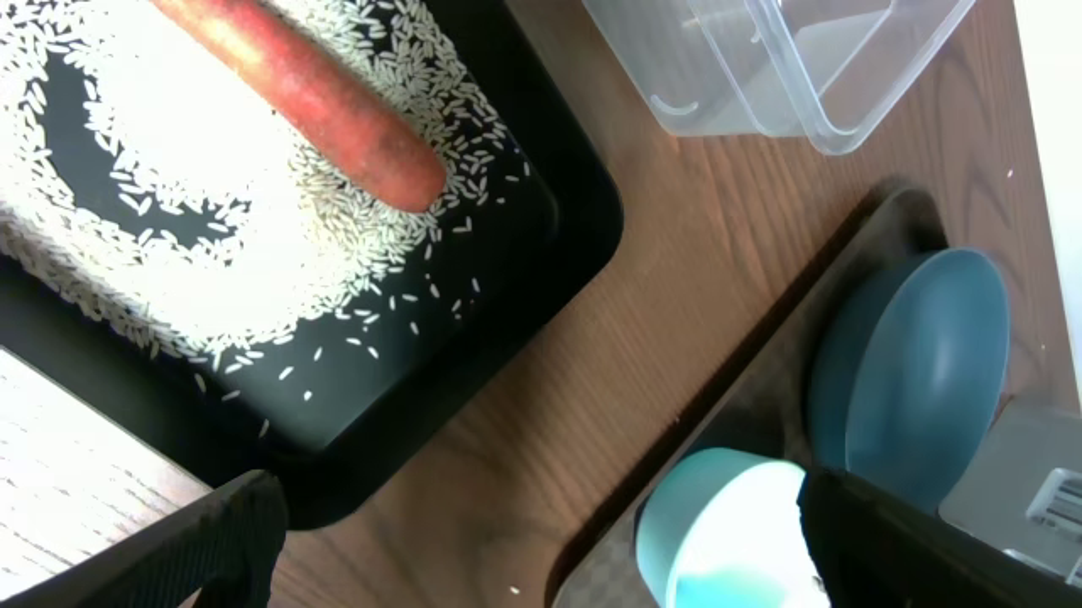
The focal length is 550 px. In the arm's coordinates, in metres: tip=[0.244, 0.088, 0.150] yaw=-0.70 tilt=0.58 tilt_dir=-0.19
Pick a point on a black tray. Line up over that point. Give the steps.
Black tray: pixel (335, 453)
Going straight down, the gripper lands at: (357, 322)
Offset right in the image ≈ -0.013 m
Offset up in the image ≈ -0.055 m
Image right, in the arm's axes = (cos(yaw), sin(yaw)) = (cos(-0.70), sin(-0.70)) = (0.765, -0.644)
Image up, in the arm's axes = (-sin(yaw), cos(yaw)) = (0.644, 0.765)
Move = offset right × image right + offset up × image up = -0.013 × (0.765, -0.644) + (-0.055) × (0.644, 0.765) = (-0.045, -0.034) m
New position = tip + move = (0.244, 0.088) + (-0.045, -0.034) = (0.199, 0.054) m
Distance to move = √((-0.045)² + (-0.034)²) = 0.056 m
Lined up before moving (within 0.02 m)? 0.056 ≥ 0.02, so no
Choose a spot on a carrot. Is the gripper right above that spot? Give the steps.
Carrot: pixel (355, 129)
Going straight down, the gripper lands at: (357, 322)
Offset right in the image ≈ -0.003 m
Offset up in the image ≈ 0.075 m
Image right, in the arm's axes = (cos(yaw), sin(yaw)) = (cos(-0.70), sin(-0.70)) = (0.765, -0.644)
Image up, in the arm's axes = (-sin(yaw), cos(yaw)) = (0.644, 0.765)
Move = offset right × image right + offset up × image up = -0.003 × (0.765, -0.644) + 0.075 × (0.644, 0.765) = (0.046, 0.059) m
New position = tip + move = (0.244, 0.088) + (0.046, 0.059) = (0.290, 0.147) m
Distance to move = √(0.046² + 0.059²) = 0.075 m
Lined up (within 0.02 m)? 0.075 ≥ 0.02, so no
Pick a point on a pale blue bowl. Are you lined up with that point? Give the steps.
Pale blue bowl: pixel (910, 360)
Going straight down, the gripper lands at: (357, 322)
Offset right in the image ≈ 0.416 m
Offset up in the image ≈ -0.069 m
Image right, in the arm's axes = (cos(yaw), sin(yaw)) = (cos(-0.70), sin(-0.70)) = (0.765, -0.644)
Image up, in the arm's axes = (-sin(yaw), cos(yaw)) = (0.644, 0.765)
Move = offset right × image right + offset up × image up = 0.416 × (0.765, -0.644) + (-0.069) × (0.644, 0.765) = (0.274, -0.321) m
New position = tip + move = (0.244, 0.088) + (0.274, -0.321) = (0.518, -0.233) m
Distance to move = √(0.274² + (-0.321)²) = 0.422 m
Lined up (within 0.02 m)? 0.422 ≥ 0.02, so no
